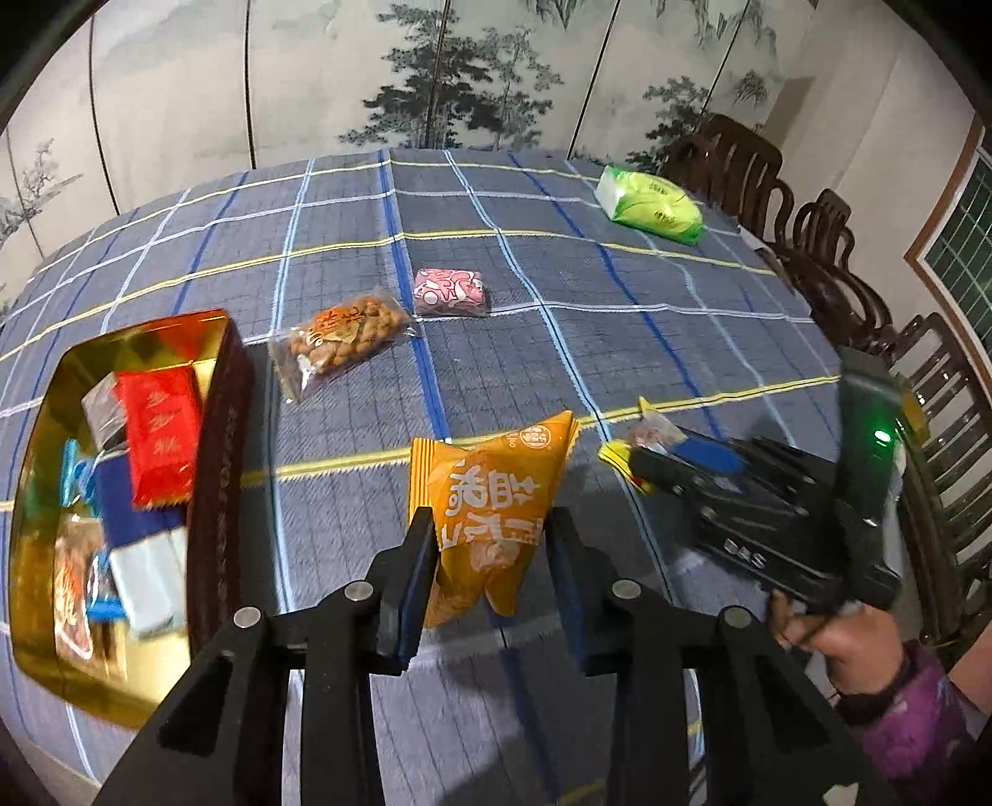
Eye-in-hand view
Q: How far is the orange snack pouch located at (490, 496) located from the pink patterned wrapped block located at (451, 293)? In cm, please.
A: 19.2 cm
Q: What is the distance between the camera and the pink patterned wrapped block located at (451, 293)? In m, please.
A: 0.258 m
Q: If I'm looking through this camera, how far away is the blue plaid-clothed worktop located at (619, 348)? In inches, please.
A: 11.5 in
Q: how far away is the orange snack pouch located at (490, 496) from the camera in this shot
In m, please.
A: 0.103 m
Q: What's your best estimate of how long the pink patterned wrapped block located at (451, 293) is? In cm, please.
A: 5.4 cm
